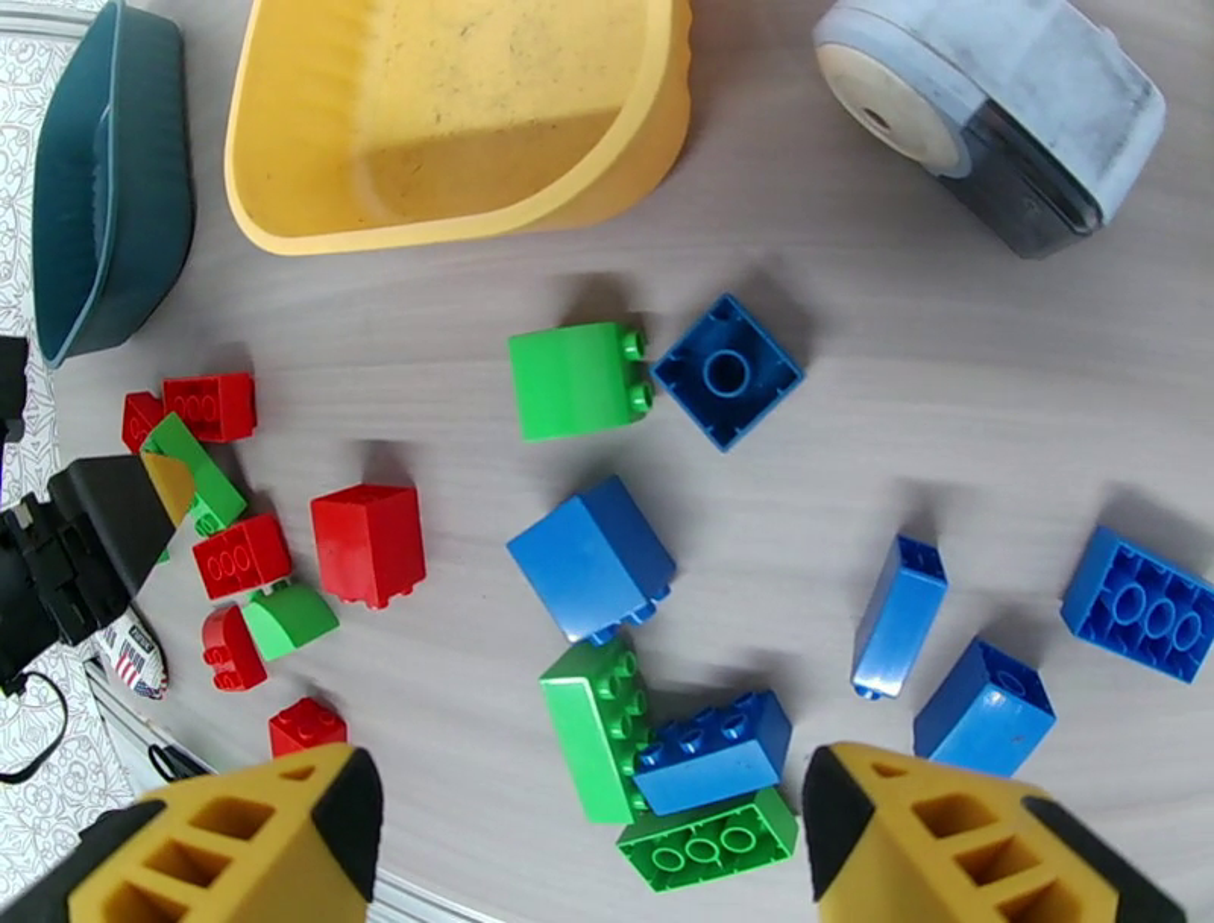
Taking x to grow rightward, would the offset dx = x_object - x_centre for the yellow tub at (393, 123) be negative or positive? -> negative
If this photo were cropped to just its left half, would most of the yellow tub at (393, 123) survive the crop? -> yes
